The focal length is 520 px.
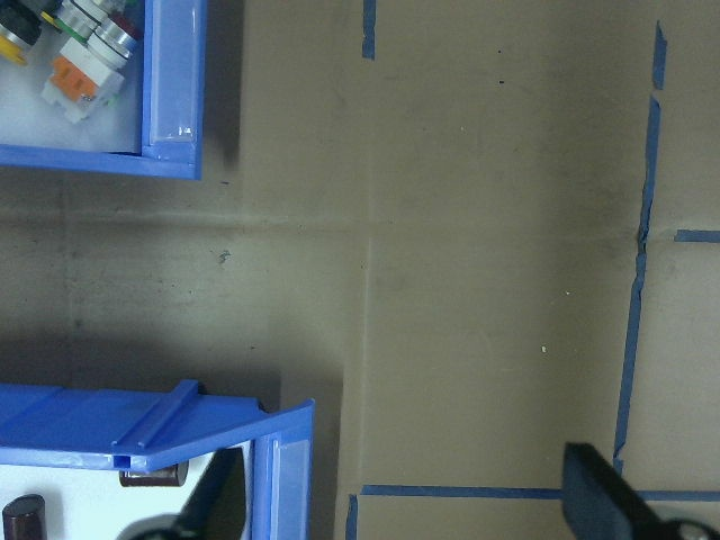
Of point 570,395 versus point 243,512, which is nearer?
point 243,512

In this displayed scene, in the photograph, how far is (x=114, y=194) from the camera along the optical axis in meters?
0.431

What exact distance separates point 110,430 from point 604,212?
418 millimetres

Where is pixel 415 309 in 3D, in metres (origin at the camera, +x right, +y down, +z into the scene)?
(0.044, 0.035, 0.448)

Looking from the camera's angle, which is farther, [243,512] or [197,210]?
[197,210]

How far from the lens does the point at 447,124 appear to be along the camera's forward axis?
0.427m

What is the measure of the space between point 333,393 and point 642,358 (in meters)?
0.274

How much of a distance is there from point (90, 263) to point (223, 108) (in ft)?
0.565

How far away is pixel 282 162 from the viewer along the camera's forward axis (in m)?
0.429

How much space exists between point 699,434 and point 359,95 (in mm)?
425

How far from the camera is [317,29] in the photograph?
41.6 cm

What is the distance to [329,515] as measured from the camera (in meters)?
0.472

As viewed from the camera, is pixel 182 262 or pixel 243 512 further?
pixel 182 262

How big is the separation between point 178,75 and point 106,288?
0.202m

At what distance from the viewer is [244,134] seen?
0.426m

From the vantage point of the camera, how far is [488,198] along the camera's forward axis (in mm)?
436

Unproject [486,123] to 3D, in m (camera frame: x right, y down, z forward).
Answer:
(0.100, -0.120, 0.428)

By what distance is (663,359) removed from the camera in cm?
45.8

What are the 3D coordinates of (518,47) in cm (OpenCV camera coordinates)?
(12.4, -17.9, 42.0)

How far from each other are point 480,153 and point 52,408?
0.392 meters

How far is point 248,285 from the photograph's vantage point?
443 mm
